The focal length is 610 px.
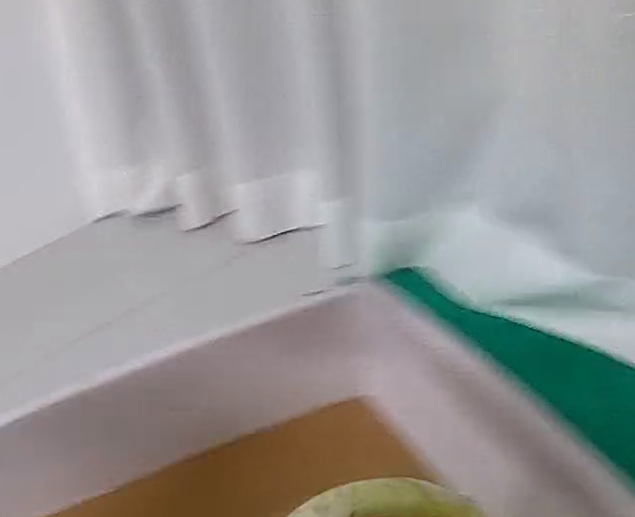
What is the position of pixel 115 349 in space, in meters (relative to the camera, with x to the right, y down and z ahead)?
(-0.211, 0.089, 0.608)

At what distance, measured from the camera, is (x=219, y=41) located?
0.68 meters

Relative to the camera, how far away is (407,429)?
42.0 centimetres

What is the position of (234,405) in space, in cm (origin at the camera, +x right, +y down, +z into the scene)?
(-6.0, 10.6, 43.1)

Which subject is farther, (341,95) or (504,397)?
(341,95)

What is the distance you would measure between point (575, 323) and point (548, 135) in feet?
0.53

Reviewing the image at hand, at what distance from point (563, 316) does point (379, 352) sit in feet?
0.61

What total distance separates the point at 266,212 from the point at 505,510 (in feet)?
1.73

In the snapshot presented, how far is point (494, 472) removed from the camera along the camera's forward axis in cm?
33.2

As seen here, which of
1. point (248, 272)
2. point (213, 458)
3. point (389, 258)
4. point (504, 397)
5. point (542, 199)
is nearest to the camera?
point (504, 397)

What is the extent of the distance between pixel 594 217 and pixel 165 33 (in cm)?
56.9

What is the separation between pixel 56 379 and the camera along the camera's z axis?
0.57 meters

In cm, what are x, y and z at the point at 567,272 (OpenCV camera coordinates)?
(20.6, 0.1, 47.9)

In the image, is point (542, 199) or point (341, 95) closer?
point (542, 199)

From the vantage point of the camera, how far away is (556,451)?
0.912ft

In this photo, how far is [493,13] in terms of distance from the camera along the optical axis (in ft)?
1.52

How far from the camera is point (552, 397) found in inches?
17.38

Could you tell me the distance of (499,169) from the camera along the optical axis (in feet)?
1.70

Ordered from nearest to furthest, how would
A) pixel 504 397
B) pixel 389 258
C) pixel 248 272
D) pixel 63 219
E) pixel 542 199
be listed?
pixel 504 397
pixel 542 199
pixel 389 258
pixel 248 272
pixel 63 219

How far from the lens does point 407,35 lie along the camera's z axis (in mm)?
494

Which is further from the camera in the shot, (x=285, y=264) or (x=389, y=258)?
(x=285, y=264)

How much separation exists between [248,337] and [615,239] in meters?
0.30

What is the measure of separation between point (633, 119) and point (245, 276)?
18.05 inches
